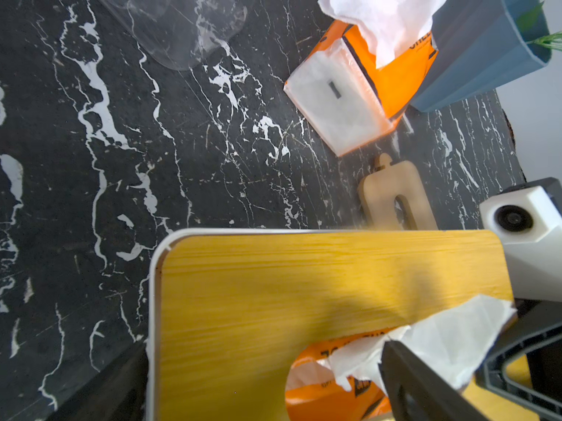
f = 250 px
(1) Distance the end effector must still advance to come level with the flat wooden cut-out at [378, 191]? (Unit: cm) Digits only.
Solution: 20.0
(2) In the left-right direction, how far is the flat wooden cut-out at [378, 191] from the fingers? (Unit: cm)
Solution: right 12.5
